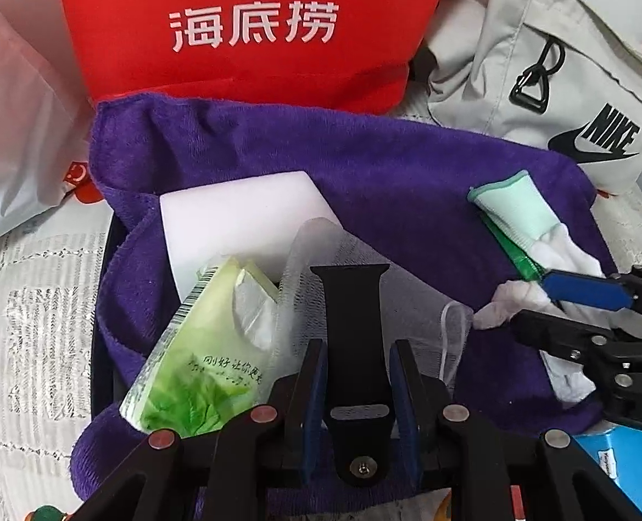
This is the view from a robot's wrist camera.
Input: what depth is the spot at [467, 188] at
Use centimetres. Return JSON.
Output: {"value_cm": 22.8}
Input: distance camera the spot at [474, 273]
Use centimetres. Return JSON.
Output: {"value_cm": 19.9}
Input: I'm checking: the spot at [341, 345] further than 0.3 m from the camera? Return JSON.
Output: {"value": false}
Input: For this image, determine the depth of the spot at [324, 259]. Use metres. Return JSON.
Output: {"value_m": 0.149}
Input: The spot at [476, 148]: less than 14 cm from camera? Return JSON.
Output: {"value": false}
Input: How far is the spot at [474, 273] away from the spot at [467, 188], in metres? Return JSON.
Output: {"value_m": 0.069}
